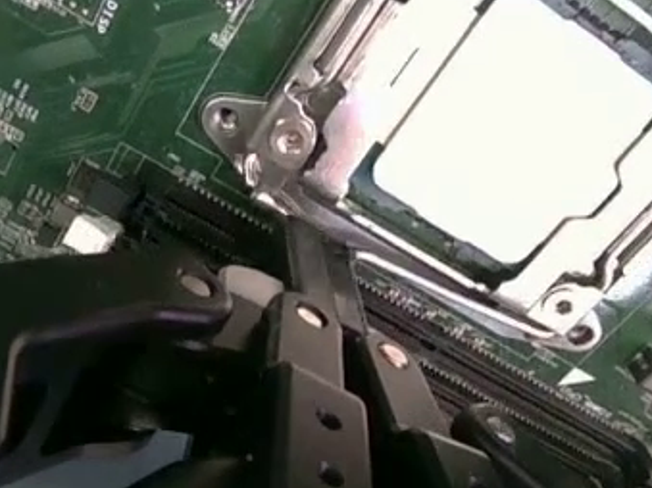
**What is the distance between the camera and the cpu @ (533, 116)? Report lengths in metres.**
Approximately 0.150 m

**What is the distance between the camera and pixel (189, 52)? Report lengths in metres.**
Approximately 0.149 m

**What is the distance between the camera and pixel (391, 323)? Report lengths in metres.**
Approximately 0.177 m

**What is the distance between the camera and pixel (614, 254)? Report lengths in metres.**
Approximately 0.168 m

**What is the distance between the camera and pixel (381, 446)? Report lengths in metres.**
Approximately 0.105 m

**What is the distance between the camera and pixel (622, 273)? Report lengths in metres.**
Approximately 0.169 m

